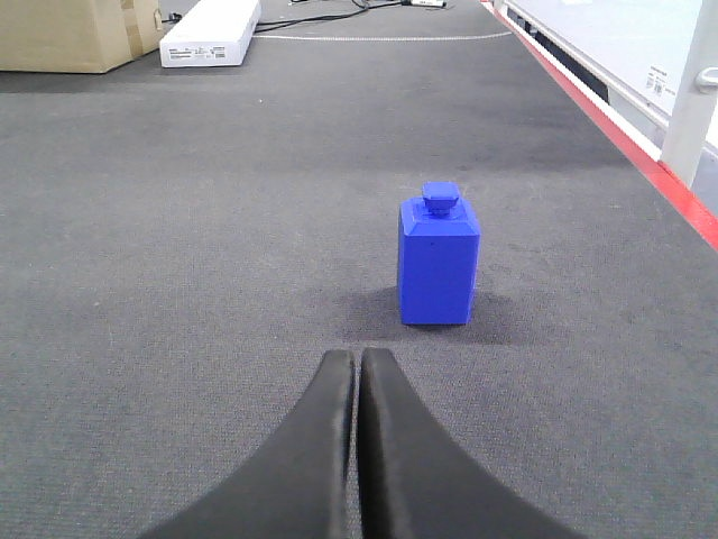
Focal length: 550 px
From the camera, how far is the surface at x=196, y=115? Use millimetres. Number only.
771
Depth estimate for the surface at x=156, y=23, please. Use millimetres. Number only.
1131
distance camera the surface at x=139, y=209
Use millimetres. Number only.
525
What depth does the camera see the surface at x=214, y=453 at? Use millimetres. Number only.
286
Can you tell me which is farther away, the surface at x=62, y=245 or the surface at x=651, y=191?
surface at x=651, y=191
Give me the direct distance from the surface at x=214, y=453 to the surface at x=196, y=115. Use millimetres. Number only.
586
